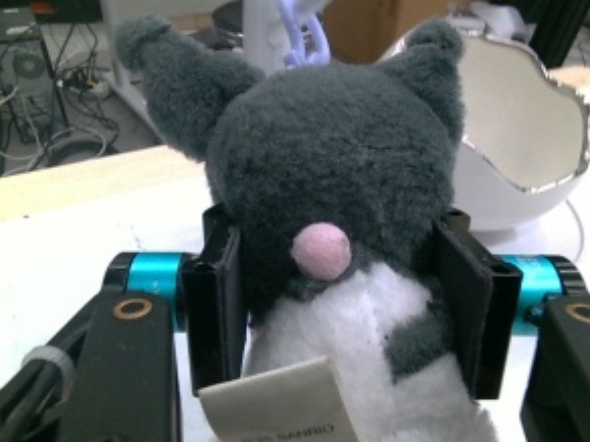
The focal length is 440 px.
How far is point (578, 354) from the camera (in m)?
0.06
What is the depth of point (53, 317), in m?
0.22
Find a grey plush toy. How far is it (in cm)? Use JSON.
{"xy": [322, 142], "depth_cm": 8.4}
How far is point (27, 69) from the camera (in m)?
1.29
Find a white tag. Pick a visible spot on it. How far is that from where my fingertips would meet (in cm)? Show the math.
Where the fingertips would meet: at (329, 240), depth ≈ 11.2 cm
White tag: at (275, 412), depth ≈ 6.6 cm
Forward = object depth - fingertip depth = 6.6 - 11.2 = -4.6 cm
Right of the fingertips ≈ -1.2 cm
Down from the fingertips ≈ 2.4 cm
Straight-line distance = √(forward² + right² + down²) = √((-4.6)² + (-1.2)² + 2.4²) = 5.3 cm
